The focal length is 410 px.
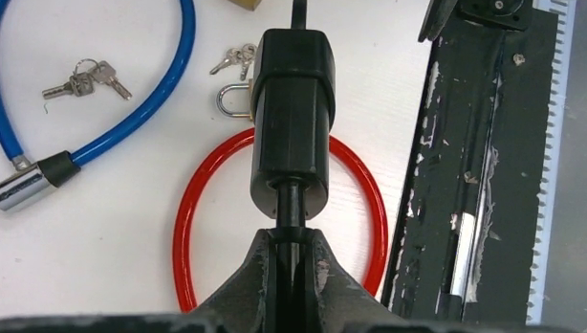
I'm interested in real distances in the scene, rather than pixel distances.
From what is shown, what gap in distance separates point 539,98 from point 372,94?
6.17 inches

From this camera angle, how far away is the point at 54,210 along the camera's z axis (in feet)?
1.06

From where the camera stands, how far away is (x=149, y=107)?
0.34m

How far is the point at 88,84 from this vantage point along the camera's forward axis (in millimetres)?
348

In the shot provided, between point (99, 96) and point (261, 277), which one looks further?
point (99, 96)

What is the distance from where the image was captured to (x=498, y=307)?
0.33 m

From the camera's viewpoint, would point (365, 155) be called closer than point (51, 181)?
No

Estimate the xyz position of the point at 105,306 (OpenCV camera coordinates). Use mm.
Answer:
(-142, 106, 308)

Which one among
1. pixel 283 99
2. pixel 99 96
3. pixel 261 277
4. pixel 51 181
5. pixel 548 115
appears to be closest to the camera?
pixel 261 277

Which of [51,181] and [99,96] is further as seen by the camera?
[99,96]

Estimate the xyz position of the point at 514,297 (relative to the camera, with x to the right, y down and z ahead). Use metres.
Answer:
(0.182, 0.107, 0.330)

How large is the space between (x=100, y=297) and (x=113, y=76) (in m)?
0.18

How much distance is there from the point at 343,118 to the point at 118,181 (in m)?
0.19

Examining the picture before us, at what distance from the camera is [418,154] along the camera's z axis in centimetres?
35.8

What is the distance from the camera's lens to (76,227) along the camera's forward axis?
32.1cm

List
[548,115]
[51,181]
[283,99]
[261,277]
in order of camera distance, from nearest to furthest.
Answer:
[261,277] < [283,99] < [51,181] < [548,115]

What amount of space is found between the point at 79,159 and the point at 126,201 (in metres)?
0.05

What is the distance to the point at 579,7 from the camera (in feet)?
1.33

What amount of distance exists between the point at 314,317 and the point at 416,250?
0.934 ft

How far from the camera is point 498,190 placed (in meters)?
0.35

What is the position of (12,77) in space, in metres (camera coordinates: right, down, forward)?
(-0.233, -0.074, 0.347)

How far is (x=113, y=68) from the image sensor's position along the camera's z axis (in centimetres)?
35.3

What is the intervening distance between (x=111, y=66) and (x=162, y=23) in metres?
0.06
